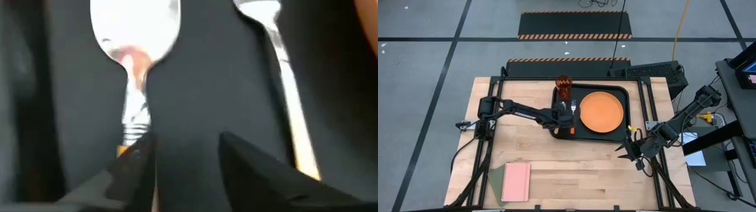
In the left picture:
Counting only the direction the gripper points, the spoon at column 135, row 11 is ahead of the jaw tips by 4.3 cm.
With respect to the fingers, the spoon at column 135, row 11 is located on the left.
